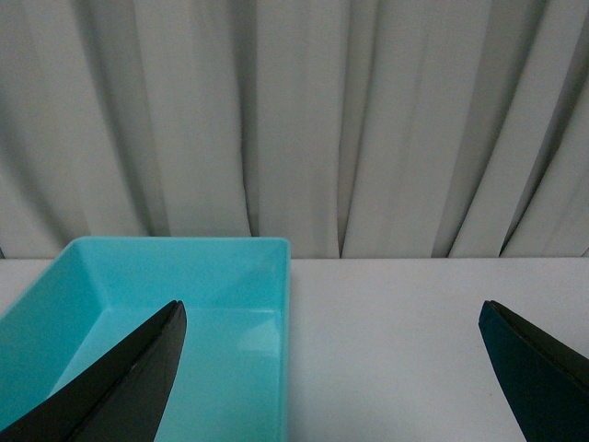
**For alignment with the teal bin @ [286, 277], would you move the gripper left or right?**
Left.

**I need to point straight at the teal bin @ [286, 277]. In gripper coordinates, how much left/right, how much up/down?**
Left 1.6 centimeters / down 14.6 centimeters.

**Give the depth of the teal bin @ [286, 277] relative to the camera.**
About 34.6 centimeters.

